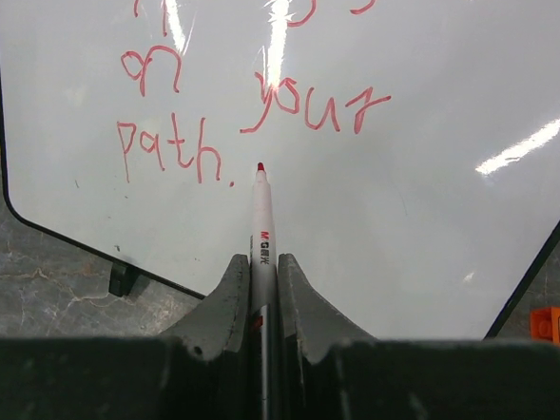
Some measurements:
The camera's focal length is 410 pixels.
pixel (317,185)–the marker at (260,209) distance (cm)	11
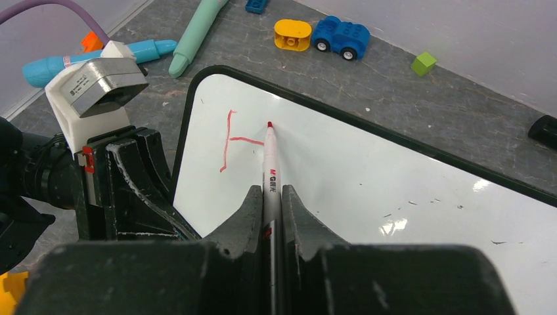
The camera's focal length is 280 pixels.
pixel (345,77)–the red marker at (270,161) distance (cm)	38
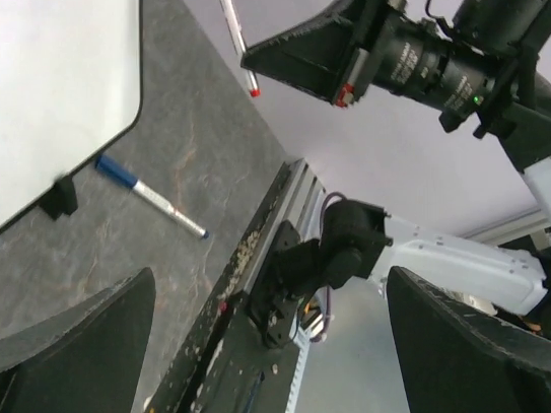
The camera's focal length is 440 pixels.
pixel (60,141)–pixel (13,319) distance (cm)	13
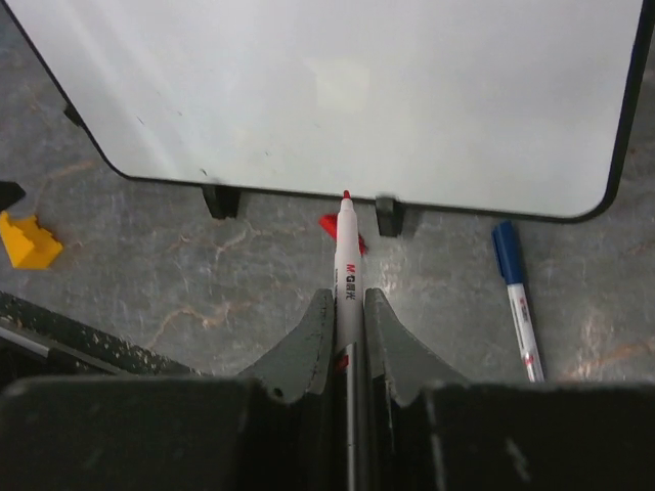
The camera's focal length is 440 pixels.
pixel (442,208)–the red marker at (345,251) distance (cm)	14
